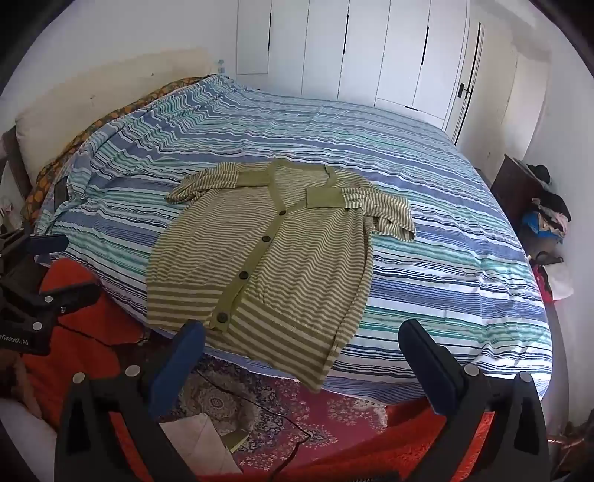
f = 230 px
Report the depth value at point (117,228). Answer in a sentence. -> Point (117,228) is at a depth of 40.5 centimetres.
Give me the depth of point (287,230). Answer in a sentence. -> The estimated depth of point (287,230) from the camera is 43.3 centimetres.
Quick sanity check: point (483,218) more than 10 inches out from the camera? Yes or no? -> yes
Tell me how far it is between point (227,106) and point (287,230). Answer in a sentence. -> The vector from point (227,106) to point (287,230) has a length of 112.4 centimetres.
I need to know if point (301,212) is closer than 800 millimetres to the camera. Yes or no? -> yes
